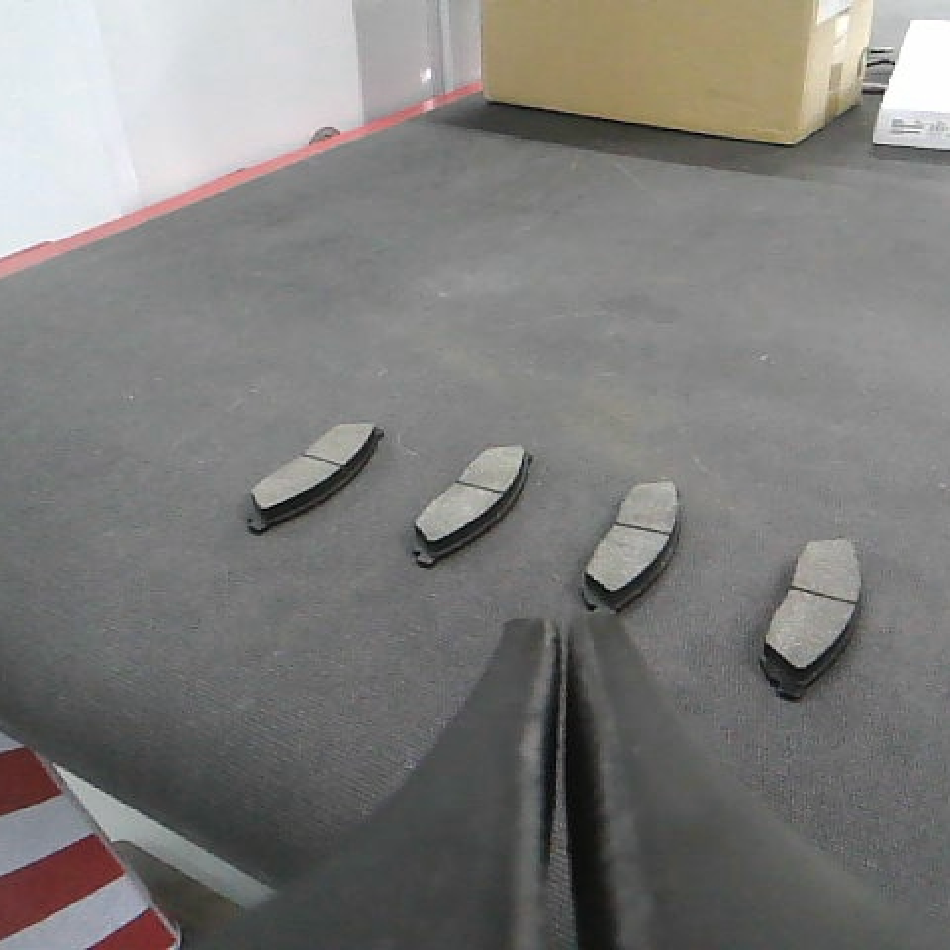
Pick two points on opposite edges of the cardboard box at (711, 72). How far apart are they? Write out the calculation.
True size: about 50.0 cm
Edge pixels: (483, 72), (861, 72)
Apparent size = 861 - 483 = 378 px
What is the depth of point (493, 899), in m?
0.064
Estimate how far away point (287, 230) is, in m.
0.964
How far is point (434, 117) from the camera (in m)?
1.324
